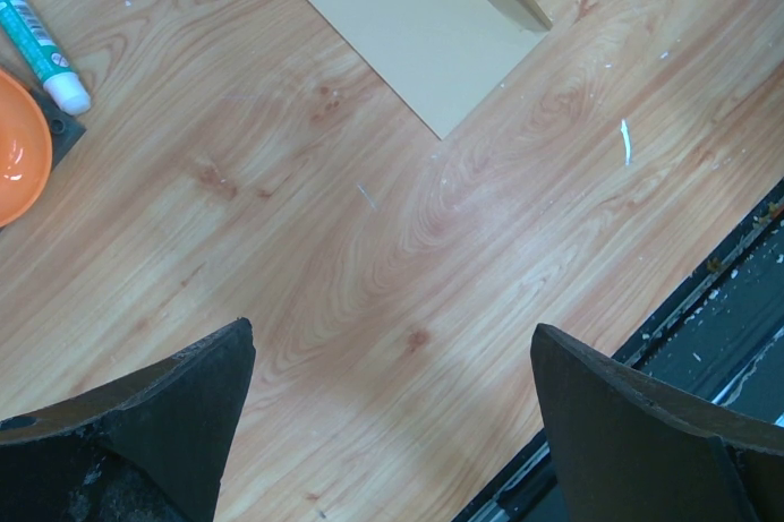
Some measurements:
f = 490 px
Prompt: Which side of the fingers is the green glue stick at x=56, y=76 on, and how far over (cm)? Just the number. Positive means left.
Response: 19.3

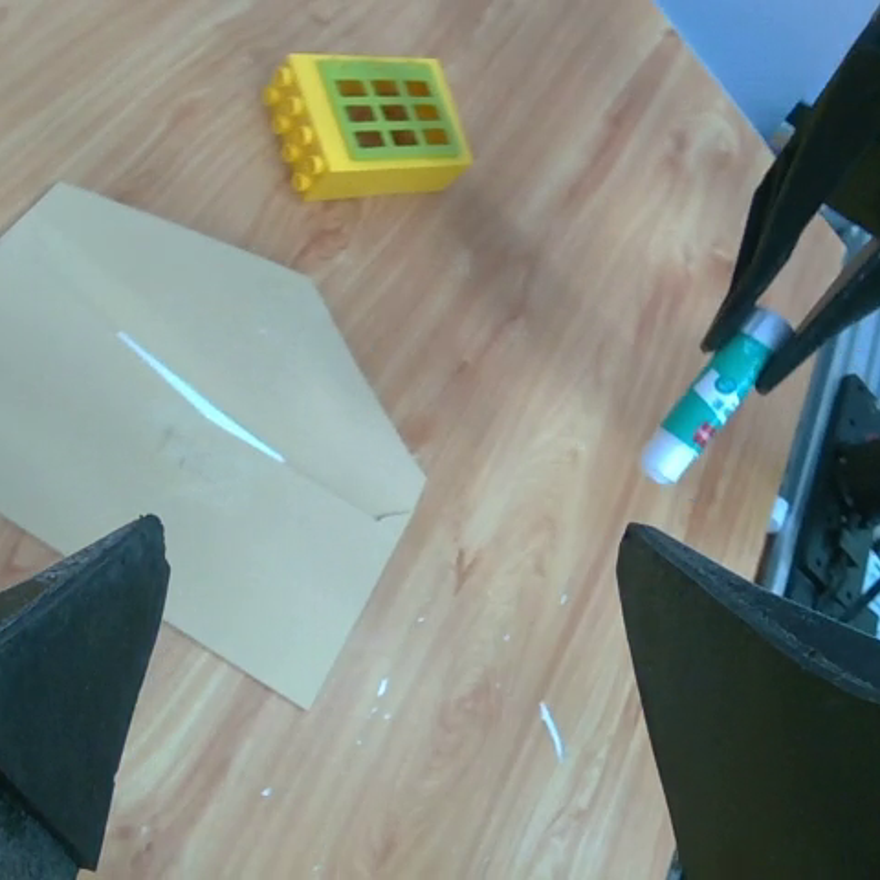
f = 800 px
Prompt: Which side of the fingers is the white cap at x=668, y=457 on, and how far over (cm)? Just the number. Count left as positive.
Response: -10.6

